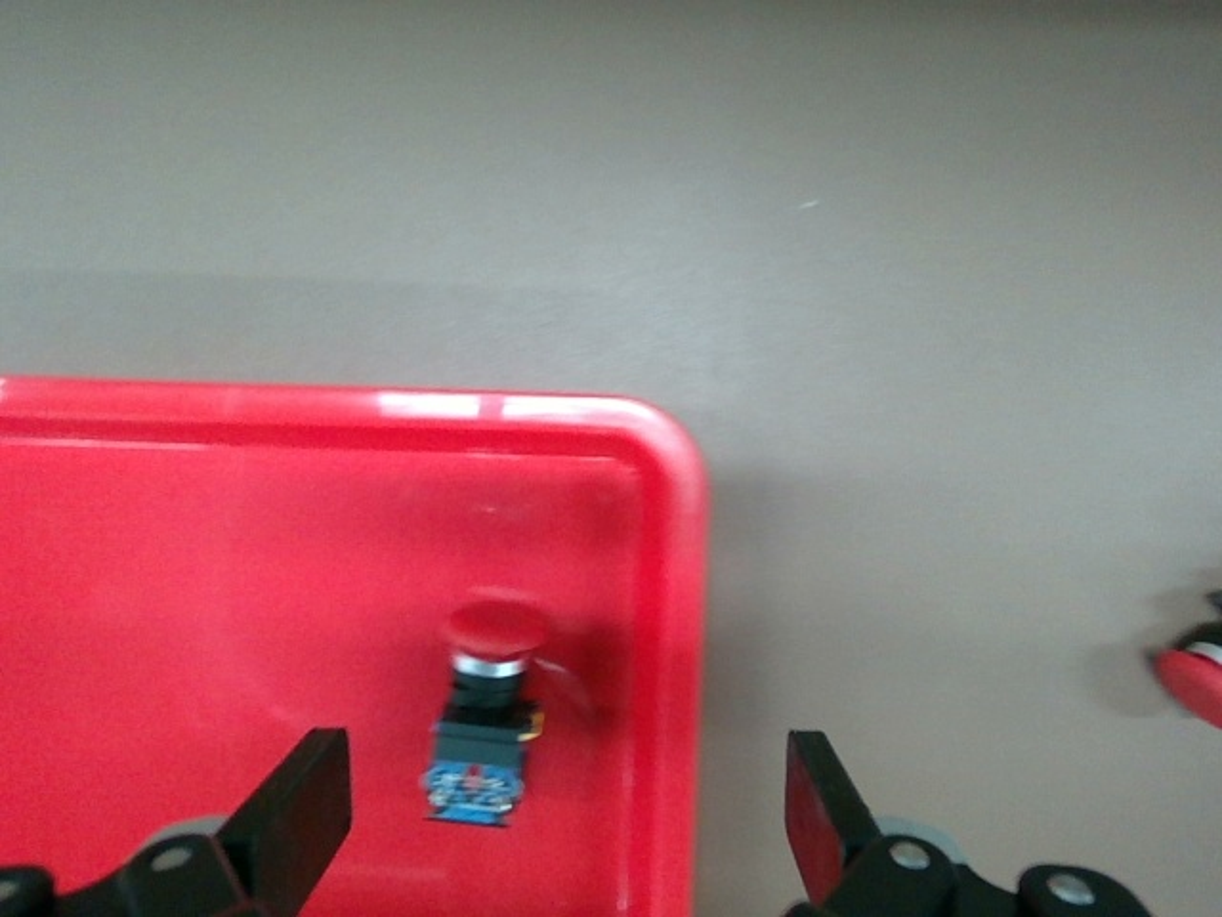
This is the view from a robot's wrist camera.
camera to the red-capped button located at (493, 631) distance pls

287 millimeters

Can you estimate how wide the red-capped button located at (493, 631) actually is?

40 millimeters

